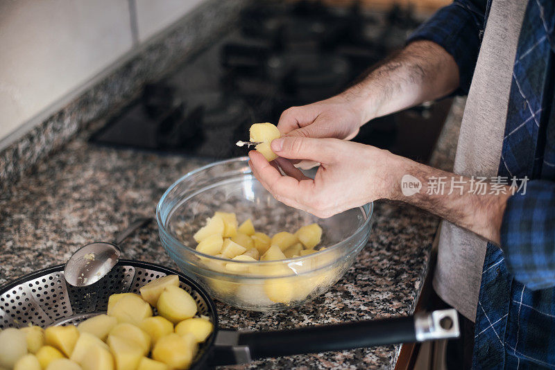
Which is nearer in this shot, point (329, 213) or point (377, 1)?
point (329, 213)

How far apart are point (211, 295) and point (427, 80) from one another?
2.23 ft

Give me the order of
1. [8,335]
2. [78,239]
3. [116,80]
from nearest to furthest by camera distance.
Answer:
[8,335] → [78,239] → [116,80]

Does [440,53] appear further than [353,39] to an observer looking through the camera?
No

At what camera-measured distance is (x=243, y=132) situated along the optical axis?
1372 mm

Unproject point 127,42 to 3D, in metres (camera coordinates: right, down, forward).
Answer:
(-0.48, -0.46, 1.59)

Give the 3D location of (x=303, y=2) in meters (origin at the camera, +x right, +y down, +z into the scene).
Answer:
(0.12, -0.83, 2.22)

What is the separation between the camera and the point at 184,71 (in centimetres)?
174

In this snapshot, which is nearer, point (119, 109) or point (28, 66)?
point (28, 66)

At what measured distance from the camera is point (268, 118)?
1431 millimetres

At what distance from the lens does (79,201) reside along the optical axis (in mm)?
1141

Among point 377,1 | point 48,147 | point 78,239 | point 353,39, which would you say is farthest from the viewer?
point 377,1

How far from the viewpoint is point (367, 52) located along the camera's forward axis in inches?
72.8

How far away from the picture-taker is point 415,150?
1.33m

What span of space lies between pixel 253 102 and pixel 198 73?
32cm

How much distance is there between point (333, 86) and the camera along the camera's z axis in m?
1.61

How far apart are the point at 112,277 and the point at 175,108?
0.71 metres

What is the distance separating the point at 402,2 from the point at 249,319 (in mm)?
1925

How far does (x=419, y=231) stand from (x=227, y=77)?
3.00 feet

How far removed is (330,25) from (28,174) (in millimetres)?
1358

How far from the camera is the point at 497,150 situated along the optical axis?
89cm

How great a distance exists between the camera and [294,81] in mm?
1630

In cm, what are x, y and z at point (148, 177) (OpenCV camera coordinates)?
(-33, -2, 124)
